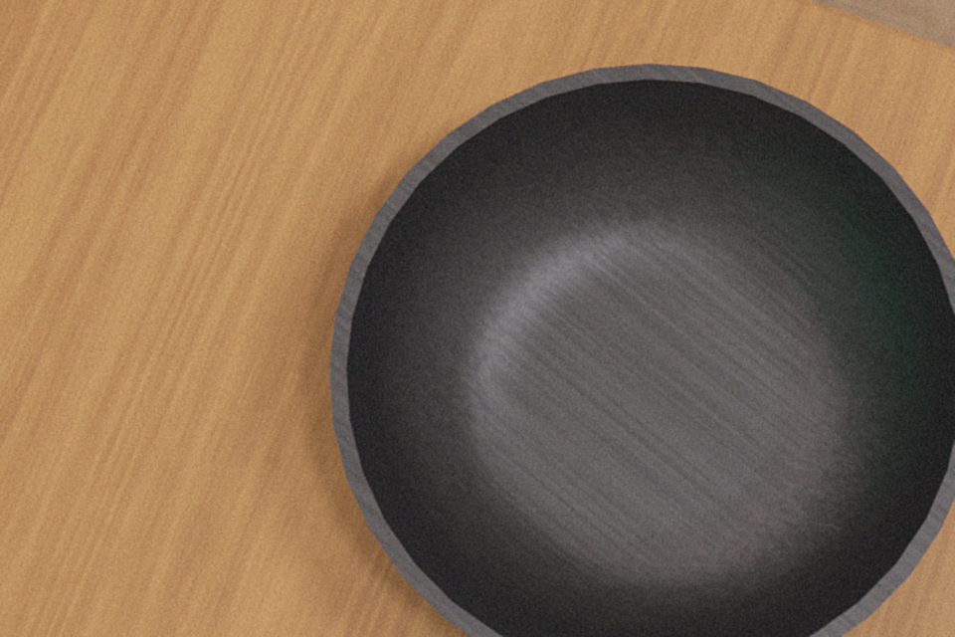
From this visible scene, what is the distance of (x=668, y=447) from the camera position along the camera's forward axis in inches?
17.35

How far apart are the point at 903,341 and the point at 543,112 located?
7.7 centimetres

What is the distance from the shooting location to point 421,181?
428 millimetres

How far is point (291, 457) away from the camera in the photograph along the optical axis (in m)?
0.448

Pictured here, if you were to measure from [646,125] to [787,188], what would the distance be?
28 millimetres

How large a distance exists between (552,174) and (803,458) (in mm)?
70

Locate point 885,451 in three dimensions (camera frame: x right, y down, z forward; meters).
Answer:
(0.073, 0.024, 0.428)

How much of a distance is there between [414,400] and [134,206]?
7.1 cm

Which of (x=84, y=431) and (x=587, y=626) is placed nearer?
(x=587, y=626)

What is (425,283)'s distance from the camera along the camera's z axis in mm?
438

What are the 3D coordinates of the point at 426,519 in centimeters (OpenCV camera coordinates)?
(-0.9, 3.6, 42.5)

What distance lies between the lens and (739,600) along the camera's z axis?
1.394 feet

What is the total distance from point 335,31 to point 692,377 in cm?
9.9

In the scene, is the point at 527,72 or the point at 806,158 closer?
the point at 806,158

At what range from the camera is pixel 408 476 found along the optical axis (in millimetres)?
428

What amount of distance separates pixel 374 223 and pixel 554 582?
7.2 cm

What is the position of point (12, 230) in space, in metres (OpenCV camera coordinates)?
(-0.090, -0.017, 0.462)

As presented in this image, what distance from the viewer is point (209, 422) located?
1.477 feet

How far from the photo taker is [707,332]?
0.446 meters

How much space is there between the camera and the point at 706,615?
16.68 inches

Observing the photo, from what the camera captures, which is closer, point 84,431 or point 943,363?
point 943,363
